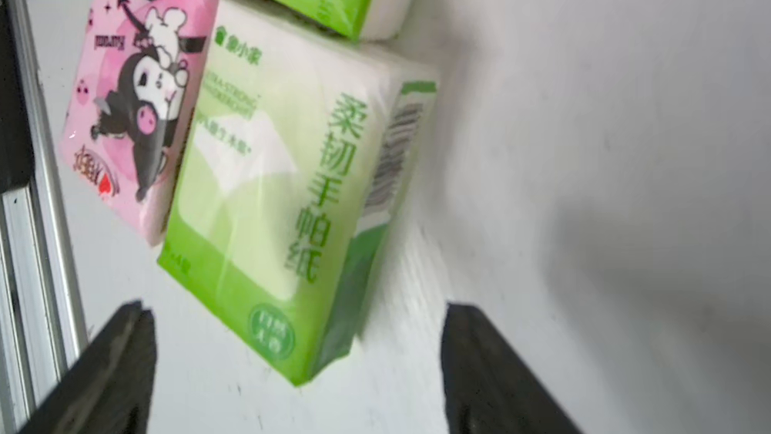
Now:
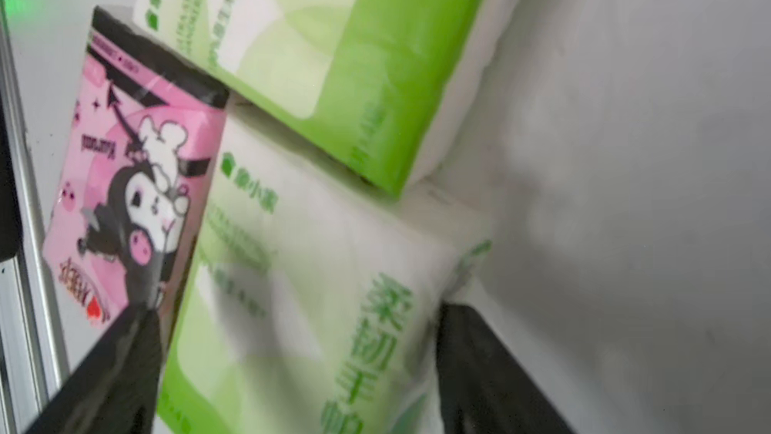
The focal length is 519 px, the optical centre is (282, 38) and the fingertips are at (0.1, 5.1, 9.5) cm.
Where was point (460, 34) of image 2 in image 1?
out of view
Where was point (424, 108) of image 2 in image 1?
out of view
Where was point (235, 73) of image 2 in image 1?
out of view
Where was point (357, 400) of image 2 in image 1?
[325, 203]
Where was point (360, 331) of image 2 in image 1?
[327, 143]
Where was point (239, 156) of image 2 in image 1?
[229, 27]
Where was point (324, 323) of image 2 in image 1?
[298, 144]
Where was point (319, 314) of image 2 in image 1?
[294, 138]
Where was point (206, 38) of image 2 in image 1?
out of view
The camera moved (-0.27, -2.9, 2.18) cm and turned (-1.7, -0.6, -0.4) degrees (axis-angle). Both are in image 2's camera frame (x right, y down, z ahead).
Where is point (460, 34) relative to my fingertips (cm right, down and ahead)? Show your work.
Same point in image 1: out of view, so can't triangulate
Depth: about 8.2 cm
Right of the camera = (x - centre x) * depth / focal length = (460 - 282) * 8.2 / 519 = 2.8 cm
Down from the camera = (y - centre y) * depth / focal length = (34 - 38) * 8.2 / 519 = -0.1 cm
From the fingertips = (right, down, depth) - fingertips = (2.8, -0.1, 8.2) - (0.1, 5.1, 9.5) = (2.7, -5.2, -1.3) cm
Between the fingers? no
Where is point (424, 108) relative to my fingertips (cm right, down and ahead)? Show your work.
Same point in image 1: out of view, so can't triangulate
Depth: about 8.5 cm
Right of the camera = (x - centre x) * depth / focal length = (424 - 282) * 8.5 / 519 = 2.3 cm
Down from the camera = (y - centre y) * depth / focal length = (108 - 38) * 8.5 / 519 = 1.1 cm
From the fingertips = (right, down, depth) - fingertips = (2.3, 1.1, 8.5) - (0.1, 5.1, 9.5) = (2.2, -4.0, -1.0) cm
Between the fingers? no
